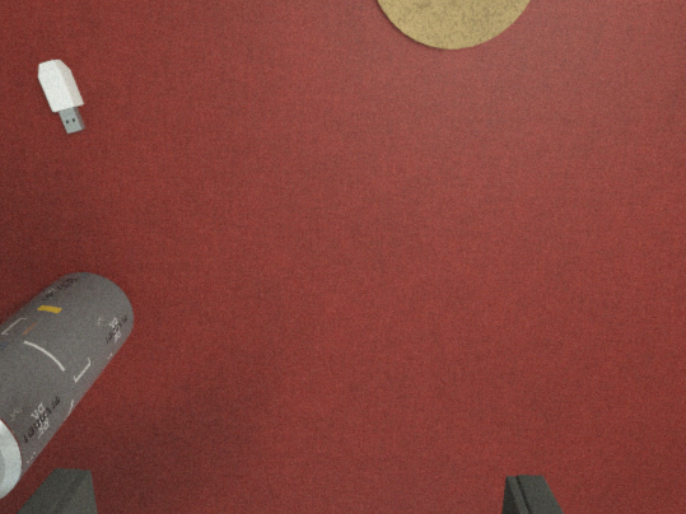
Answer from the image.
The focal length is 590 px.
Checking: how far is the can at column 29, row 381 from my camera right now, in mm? Roughly 254 millimetres
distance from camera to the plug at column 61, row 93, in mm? Roughly 302 millimetres
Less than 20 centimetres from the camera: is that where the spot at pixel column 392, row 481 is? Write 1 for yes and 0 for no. 0
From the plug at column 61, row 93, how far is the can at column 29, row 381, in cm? Roughly 14.4 centimetres
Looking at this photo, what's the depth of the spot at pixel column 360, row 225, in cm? Roughly 33.7 centimetres
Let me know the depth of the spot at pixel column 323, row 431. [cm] Roughly 38.6 centimetres
